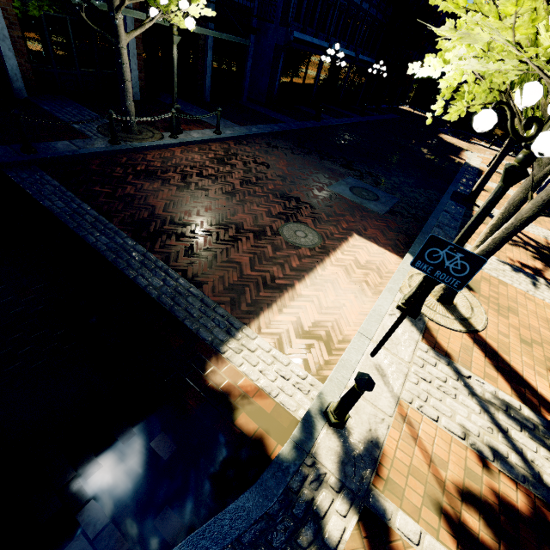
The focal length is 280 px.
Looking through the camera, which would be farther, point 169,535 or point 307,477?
point 307,477

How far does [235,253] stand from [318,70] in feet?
66.1

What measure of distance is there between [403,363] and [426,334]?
950mm

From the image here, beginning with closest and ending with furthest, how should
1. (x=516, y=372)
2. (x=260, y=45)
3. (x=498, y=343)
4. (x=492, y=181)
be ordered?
(x=516, y=372) < (x=498, y=343) < (x=492, y=181) < (x=260, y=45)

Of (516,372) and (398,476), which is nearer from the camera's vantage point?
(398,476)

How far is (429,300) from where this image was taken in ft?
17.7

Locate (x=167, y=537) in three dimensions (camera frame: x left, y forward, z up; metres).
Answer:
(0.90, 2.29, -2.19)

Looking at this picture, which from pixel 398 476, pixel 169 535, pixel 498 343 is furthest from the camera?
pixel 498 343

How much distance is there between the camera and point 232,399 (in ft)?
10.7

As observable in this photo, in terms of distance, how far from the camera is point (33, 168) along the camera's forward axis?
608 cm

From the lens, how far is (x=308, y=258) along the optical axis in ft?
19.1

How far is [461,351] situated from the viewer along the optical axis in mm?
4578

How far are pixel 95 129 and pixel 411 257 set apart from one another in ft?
31.4

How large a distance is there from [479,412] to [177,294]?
15.1 feet

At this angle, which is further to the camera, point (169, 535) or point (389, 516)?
point (389, 516)

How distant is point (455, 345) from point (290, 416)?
3189mm

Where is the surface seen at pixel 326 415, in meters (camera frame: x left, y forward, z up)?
(-0.60, 3.17, -1.62)

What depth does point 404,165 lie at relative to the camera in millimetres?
13828

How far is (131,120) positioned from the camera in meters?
8.30

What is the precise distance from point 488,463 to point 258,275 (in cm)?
403

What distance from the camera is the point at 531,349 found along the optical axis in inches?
197

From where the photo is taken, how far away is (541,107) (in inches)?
165

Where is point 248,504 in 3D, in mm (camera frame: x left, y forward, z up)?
(235, 2465, -2053)
